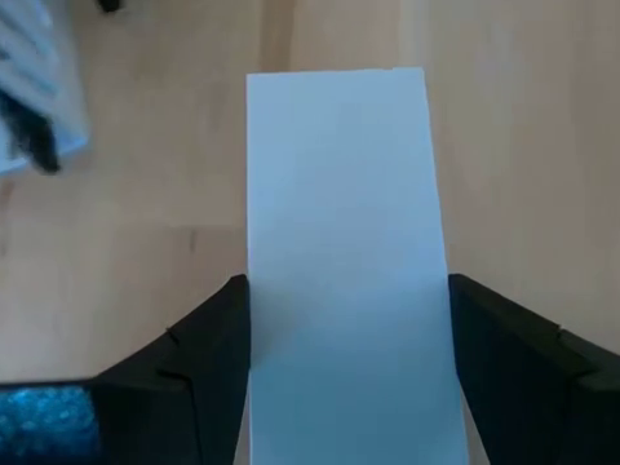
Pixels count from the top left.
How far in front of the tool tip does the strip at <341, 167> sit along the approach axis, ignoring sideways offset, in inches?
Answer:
0.3 inches along the approach axis.
